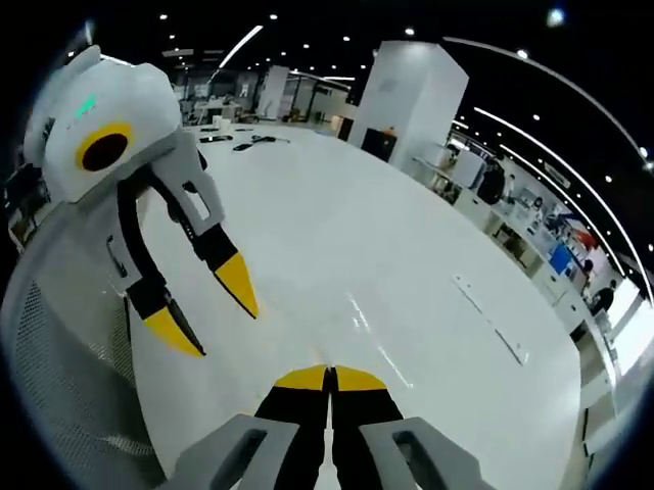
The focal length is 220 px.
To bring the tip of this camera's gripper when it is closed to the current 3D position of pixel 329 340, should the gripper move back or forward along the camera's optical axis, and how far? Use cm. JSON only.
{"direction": "forward", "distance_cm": 12.4}

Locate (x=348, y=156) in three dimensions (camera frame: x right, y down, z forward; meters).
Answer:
(0.110, -0.549, 1.025)

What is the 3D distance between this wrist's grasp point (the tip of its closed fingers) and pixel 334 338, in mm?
133

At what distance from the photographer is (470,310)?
0.373 m

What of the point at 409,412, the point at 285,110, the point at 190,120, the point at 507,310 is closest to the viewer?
the point at 409,412

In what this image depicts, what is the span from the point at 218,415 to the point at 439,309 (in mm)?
371

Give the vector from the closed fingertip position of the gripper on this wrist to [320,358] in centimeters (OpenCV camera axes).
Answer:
(-2.0, 5.5, 10.2)

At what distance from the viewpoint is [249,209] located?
41.2 cm

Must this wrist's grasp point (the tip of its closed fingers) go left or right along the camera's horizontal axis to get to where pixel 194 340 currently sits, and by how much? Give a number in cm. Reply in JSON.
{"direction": "left", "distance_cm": 10.7}

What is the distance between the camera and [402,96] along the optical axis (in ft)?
5.695

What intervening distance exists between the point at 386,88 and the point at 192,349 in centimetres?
287.0

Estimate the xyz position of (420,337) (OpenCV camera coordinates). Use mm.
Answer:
(139, 113, 291)

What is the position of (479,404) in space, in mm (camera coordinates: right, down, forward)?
(232, 218, 214)

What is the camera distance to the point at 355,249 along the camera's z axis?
407mm

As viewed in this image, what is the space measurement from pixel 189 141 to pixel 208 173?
1.666 ft

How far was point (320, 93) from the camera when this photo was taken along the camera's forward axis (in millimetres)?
4455

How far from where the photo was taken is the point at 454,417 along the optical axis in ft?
0.649

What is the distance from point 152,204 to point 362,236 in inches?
18.24

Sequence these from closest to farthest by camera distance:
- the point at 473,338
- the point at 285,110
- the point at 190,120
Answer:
the point at 473,338, the point at 190,120, the point at 285,110

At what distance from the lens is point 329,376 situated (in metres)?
0.099

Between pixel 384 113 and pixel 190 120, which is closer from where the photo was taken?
pixel 384 113

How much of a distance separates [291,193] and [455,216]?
725mm

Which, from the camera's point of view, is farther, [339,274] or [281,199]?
[281,199]

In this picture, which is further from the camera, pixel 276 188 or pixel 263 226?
pixel 276 188

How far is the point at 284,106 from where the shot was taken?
453.9cm

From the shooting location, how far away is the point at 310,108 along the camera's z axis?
15.469ft

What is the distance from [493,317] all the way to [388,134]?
2.163 metres
